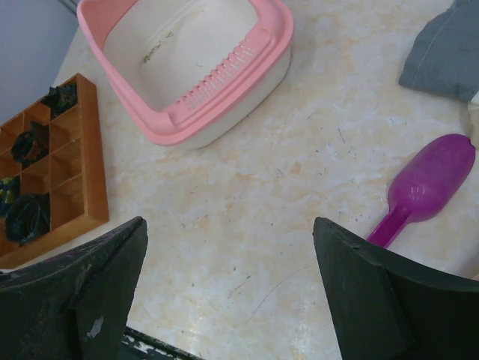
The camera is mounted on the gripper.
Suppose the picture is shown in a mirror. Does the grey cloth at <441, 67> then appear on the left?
yes
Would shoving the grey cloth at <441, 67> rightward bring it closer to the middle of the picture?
no
